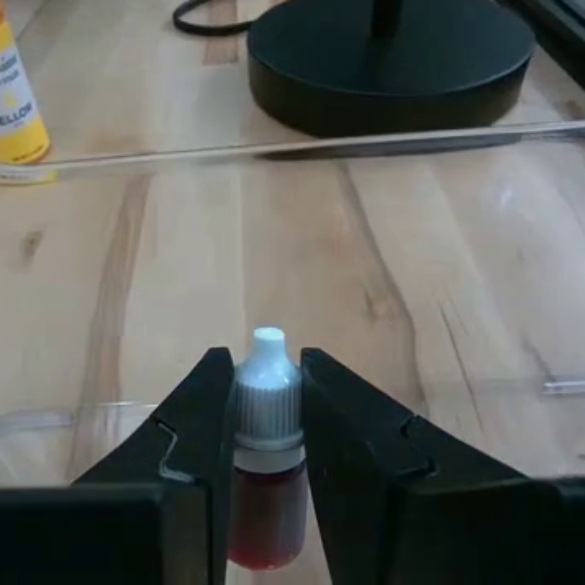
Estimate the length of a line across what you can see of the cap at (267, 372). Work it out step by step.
Actual size: about 2.3 cm
Endpoints: (266, 328), (269, 451)
Apparent size = sqrt((269 - 266)^2 + (451 - 328)^2) = 123 px
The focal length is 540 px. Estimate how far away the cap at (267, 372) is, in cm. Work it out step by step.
Distance = focal length * actual size / apparent size = 540 * 2.3 / 123 = 10.1 cm
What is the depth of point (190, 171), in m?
0.26
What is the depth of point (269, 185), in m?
0.24
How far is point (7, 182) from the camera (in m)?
0.27
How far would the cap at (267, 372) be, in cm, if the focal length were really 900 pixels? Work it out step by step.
Distance = focal length * actual size / apparent size = 900 * 2.3 / 123 = 16.8 cm
